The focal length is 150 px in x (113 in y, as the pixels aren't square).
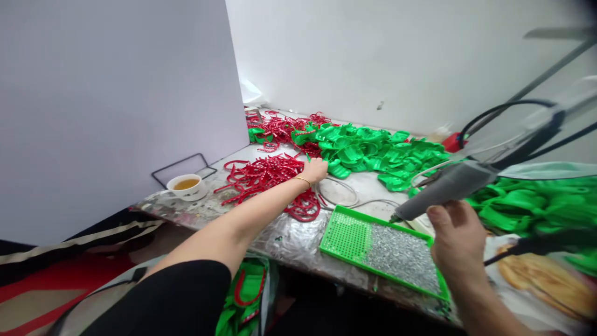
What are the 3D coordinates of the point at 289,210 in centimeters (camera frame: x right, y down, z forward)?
(-3.4, 16.4, 41.2)

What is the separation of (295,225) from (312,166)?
0.222 metres

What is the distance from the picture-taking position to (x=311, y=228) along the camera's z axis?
1.258ft

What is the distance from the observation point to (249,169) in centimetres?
52.8

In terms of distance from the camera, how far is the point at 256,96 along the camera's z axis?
1.115 meters

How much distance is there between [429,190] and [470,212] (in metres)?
0.059

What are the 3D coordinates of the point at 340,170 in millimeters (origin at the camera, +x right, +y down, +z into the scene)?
(152, 20, 572)

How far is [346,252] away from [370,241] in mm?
74

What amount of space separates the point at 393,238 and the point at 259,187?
401 mm

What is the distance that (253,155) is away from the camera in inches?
25.27

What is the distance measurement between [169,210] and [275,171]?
318mm

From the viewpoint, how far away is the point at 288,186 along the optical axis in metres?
0.331

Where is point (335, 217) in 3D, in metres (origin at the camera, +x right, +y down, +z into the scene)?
(0.095, 0.188, 0.412)

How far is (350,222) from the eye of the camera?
0.403m

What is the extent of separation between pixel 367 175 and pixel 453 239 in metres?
0.451

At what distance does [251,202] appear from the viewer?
25.3cm

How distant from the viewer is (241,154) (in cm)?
64.6

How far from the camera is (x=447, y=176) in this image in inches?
7.83
